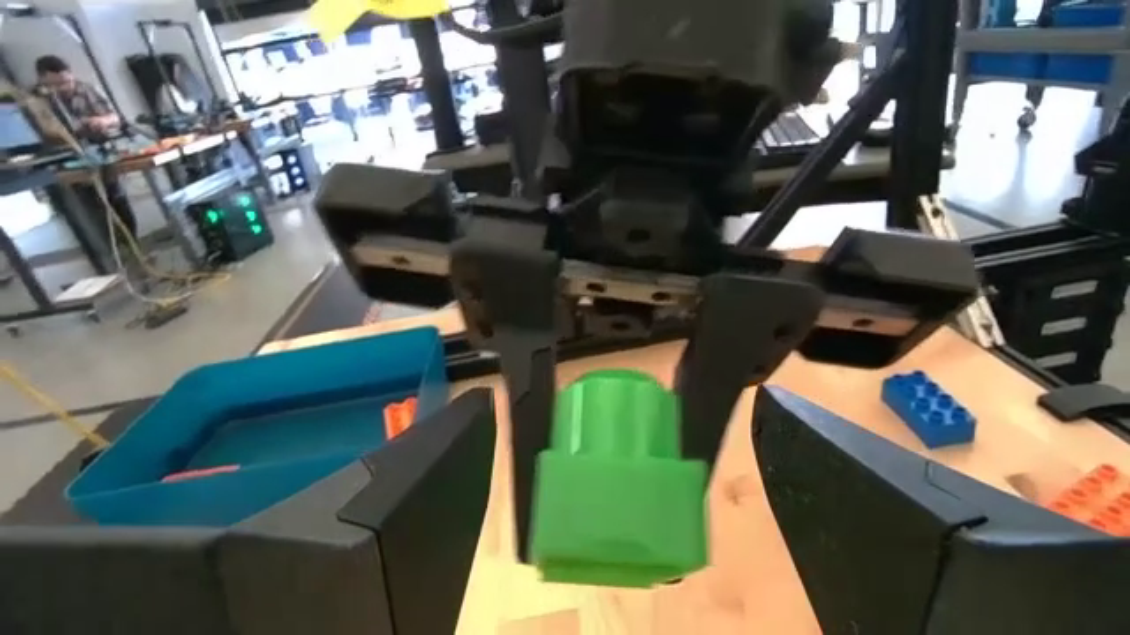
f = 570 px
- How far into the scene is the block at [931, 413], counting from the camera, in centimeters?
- 39.5 centimeters
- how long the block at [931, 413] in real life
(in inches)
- 2.6 inches
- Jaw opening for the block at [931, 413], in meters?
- 0.037 meters
